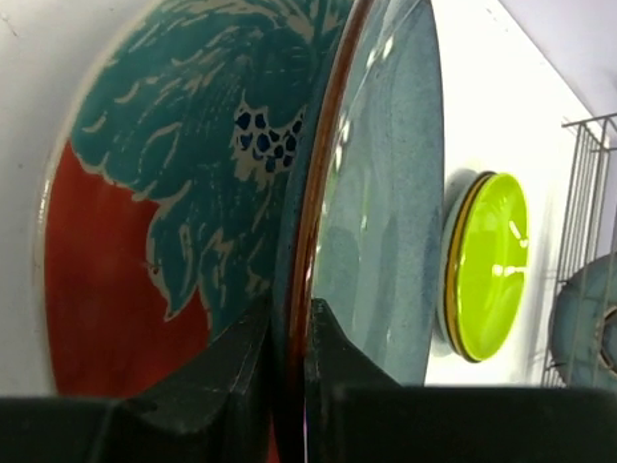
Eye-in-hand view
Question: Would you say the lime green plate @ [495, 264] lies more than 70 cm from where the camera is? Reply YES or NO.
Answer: NO

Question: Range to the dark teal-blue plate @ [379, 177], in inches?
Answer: 8.8 in

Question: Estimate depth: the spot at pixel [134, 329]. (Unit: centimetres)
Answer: 16.1 cm

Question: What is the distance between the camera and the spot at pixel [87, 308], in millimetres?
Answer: 142 mm

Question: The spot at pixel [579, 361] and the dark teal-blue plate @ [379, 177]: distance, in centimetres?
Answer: 51.7 cm

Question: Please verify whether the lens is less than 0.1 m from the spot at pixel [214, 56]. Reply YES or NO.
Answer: NO

